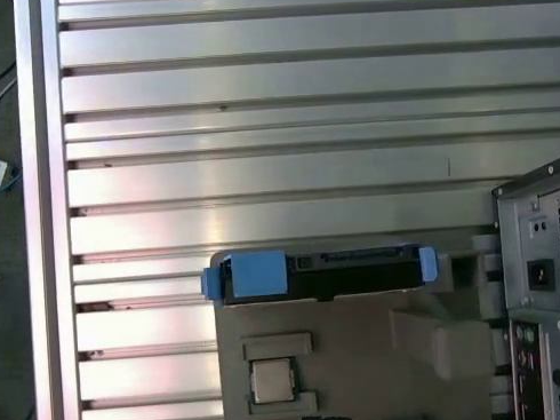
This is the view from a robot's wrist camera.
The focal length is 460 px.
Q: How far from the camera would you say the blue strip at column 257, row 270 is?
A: That's 0.218 metres.
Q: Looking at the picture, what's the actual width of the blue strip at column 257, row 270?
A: I'd estimate 0.026 metres.
